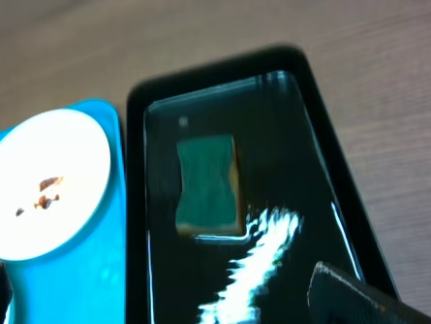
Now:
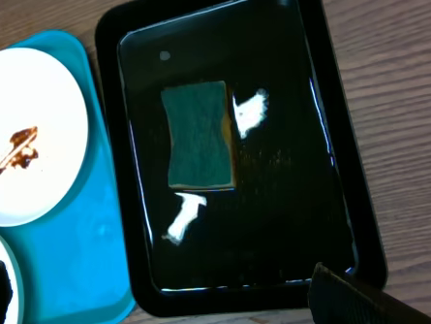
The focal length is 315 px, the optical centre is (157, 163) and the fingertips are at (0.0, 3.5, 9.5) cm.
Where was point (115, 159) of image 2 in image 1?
[128, 198]
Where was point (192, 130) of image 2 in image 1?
[202, 175]
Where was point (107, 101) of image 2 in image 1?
[129, 152]
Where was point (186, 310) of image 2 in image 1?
out of view
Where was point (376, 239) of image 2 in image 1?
[387, 279]
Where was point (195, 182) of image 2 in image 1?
[201, 220]
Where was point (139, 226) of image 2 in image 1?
[144, 266]
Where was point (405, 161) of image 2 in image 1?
[412, 214]
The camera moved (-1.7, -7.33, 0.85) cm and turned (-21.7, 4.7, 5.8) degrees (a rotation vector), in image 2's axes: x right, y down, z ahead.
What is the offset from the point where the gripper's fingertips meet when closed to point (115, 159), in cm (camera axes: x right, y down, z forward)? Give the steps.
In image 1: (128, 198)
Lens distortion: small
Corrected for the turn = (128, 198) rotated by (21.7, -4.7, -5.8) degrees = (98, 81)
Shift in y = 81 - 159 = -78 px
Pixels from centre = 81 - 163 = -82 px
Depth = (focal length × move down - pixels from centre × move ahead) / shift = (315 × (-7.33) - (-82) × 0.85) / (-78) = (-2308.95 - (-69.7)) / (-78) = -2239.25 / (-78) = 28.7 cm
Right of the camera = (x - centre x) × depth / focal length = (115 - 157) × 28.7 / 315 = -3.8 cm
Down from the camera = (y - centre y) × depth / focal length = (159 - 163) × 28.7 / 315 = -0.4 cm
From the fingertips = (right, down, depth) - fingertips = (-3.8, -0.4, 28.7) - (0.0, 3.5, 9.5) = (-3.8, -3.9, 19.2) cm
Between the fingers? no
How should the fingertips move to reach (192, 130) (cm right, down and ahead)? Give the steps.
In image 1: (202, 175)
Lens distortion: small
Corrected for the turn = (202, 175) rotated by (21.7, -4.7, -5.8) degrees = (172, 48)
Shift in y = 48 - 130 = -82 px
Pixels from centre = 48 - 163 = -115 px
Depth = (focal length × move down - pixels from centre × move ahead) / shift = (315 × (-7.33) - (-115) × 0.85) / (-82) = (-2308.95 - (-97.75)) / (-82) = -2211.2 / (-82) = 27.0 cm
Right of the camera = (x - centre x) × depth / focal length = (192 - 157) × 27.0 / 315 = 3.0 cm
Down from the camera = (y - centre y) × depth / focal length = (130 - 163) × 27.0 / 315 = -2.8 cm
From the fingertips = (right, down, depth) - fingertips = (3.0, -2.8, 27.0) - (0.0, 3.5, 9.5) = (3.0, -6.3, 17.5) cm
Between the fingers? no
